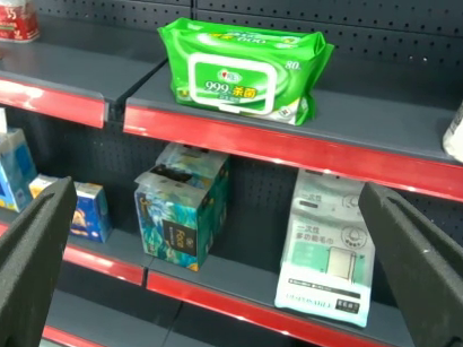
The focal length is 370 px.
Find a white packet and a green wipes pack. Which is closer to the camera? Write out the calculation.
White packet: pixel (329, 249), depth ≈ 73.4 cm
Green wipes pack: pixel (244, 68), depth ≈ 45.0 cm
Compare the depths: 45.0 < 73.4
Answer: green wipes pack
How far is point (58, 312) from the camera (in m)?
1.080
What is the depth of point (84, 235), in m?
0.833
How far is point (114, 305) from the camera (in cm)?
110.2
